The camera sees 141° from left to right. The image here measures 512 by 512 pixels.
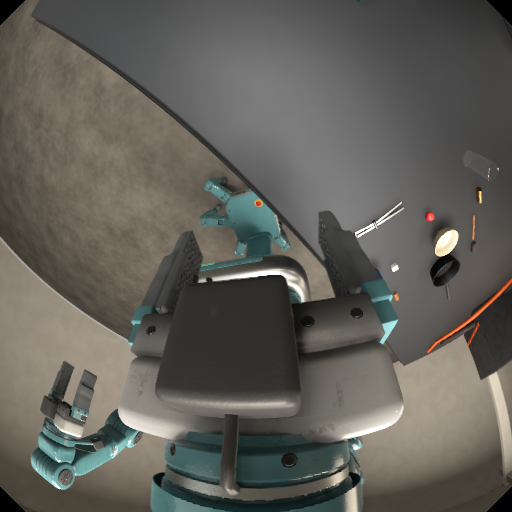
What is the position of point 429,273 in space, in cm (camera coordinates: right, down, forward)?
(76.6, 7.7, 69.0)

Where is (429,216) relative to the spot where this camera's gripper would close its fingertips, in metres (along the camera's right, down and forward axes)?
(0.560, -0.112, 0.340)

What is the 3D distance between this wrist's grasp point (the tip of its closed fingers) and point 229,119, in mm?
387

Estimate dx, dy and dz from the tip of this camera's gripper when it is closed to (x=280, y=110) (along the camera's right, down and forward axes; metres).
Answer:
(0.054, -0.309, 0.225)

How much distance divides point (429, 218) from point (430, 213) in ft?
0.06

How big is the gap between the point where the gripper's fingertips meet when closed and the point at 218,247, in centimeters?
161.7

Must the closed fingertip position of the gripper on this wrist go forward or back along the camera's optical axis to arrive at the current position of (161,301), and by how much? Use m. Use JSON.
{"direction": "back", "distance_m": 0.058}

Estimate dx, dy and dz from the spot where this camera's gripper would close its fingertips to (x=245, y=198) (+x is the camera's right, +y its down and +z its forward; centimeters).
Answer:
(-6.1, -31.3, 99.8)

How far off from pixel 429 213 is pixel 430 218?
0.02 m

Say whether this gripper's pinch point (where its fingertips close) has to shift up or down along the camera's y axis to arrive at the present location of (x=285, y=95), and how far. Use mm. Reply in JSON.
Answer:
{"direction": "up", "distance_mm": 337}

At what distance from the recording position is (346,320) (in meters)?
0.06

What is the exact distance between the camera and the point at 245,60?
0.30m

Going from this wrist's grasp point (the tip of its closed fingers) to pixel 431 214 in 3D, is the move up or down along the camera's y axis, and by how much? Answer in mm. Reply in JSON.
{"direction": "up", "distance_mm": 118}

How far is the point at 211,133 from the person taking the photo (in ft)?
1.39

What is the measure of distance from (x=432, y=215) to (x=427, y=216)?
19 mm

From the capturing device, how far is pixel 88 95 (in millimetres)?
834

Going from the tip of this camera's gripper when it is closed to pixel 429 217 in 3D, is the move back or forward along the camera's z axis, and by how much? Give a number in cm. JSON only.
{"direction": "forward", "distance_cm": 34.1}

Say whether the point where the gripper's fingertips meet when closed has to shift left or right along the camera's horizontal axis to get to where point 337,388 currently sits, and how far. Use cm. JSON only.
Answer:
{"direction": "right", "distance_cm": 2.2}

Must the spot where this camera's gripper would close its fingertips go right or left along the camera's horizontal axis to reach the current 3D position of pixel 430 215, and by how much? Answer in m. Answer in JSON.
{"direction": "right", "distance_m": 0.562}

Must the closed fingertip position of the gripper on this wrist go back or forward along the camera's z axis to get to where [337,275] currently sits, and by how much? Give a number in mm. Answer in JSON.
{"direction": "back", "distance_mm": 44}
